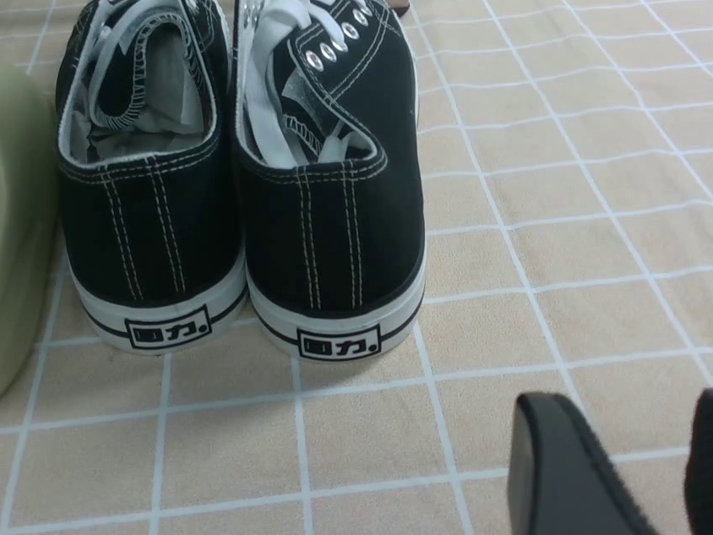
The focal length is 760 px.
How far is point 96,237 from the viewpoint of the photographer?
259 mm

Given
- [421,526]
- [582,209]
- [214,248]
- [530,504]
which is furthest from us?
[582,209]

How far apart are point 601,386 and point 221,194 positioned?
0.493ft

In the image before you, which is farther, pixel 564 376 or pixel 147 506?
pixel 564 376

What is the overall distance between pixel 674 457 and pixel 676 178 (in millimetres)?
154

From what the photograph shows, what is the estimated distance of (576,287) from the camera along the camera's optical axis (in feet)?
1.028

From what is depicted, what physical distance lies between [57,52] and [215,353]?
280 mm

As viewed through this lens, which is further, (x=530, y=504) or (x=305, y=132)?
(x=305, y=132)

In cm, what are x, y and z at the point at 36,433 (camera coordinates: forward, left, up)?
(26.7, 11.4, -5.9)

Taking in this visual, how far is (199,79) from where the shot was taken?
0.911ft

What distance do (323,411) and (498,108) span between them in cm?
21.3

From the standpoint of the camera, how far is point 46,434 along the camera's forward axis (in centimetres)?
26.6

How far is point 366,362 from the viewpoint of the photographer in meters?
0.287

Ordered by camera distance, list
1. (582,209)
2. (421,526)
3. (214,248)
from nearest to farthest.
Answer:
(421,526), (214,248), (582,209)

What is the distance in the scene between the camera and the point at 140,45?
0.935ft

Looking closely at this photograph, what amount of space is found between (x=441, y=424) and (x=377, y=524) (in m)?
0.044

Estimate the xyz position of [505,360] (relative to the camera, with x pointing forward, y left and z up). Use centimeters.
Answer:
(28.7, -5.5, -3.4)

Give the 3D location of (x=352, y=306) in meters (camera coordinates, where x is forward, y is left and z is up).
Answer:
(0.267, 0.001, -0.014)

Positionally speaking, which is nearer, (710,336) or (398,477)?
(398,477)

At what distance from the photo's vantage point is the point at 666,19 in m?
0.476

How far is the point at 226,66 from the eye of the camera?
11.16 inches

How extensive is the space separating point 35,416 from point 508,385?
0.171 m

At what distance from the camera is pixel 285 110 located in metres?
0.255
